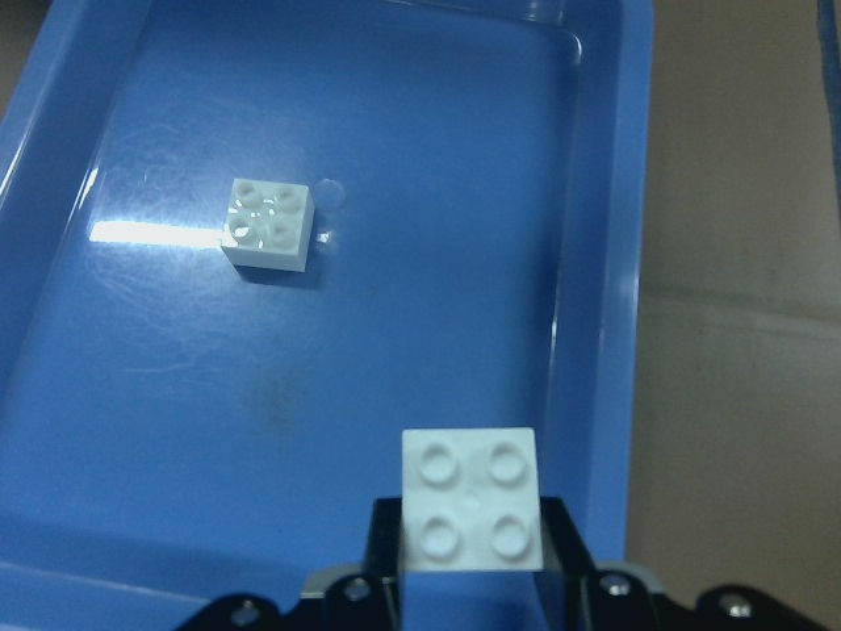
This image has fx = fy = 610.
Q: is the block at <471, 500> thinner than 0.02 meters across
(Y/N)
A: N
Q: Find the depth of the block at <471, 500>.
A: 13.9 centimeters
